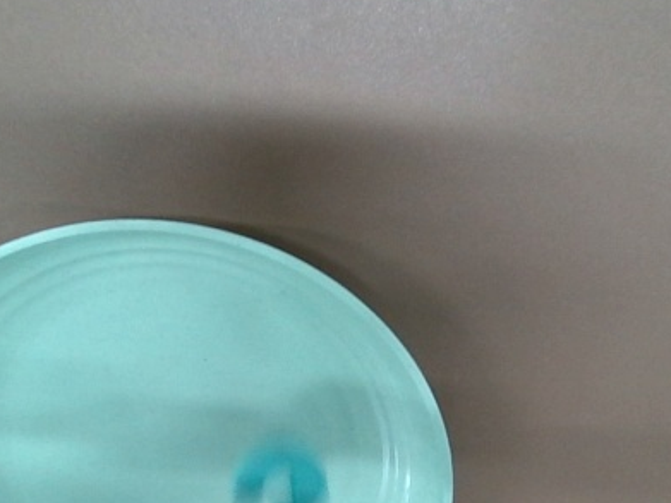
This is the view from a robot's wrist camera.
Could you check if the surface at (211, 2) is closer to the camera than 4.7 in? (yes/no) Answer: No.
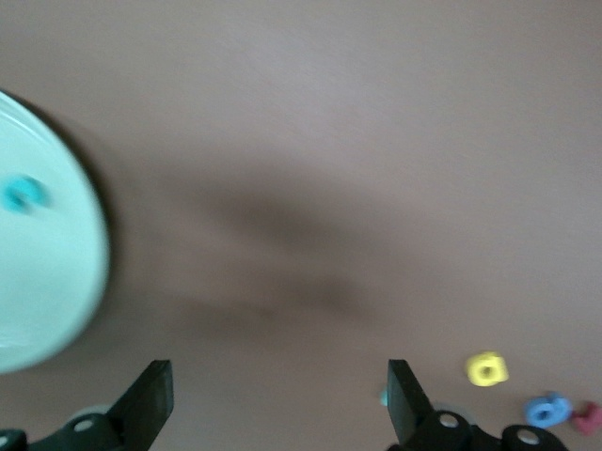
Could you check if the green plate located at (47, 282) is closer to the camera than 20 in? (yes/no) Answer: Yes.
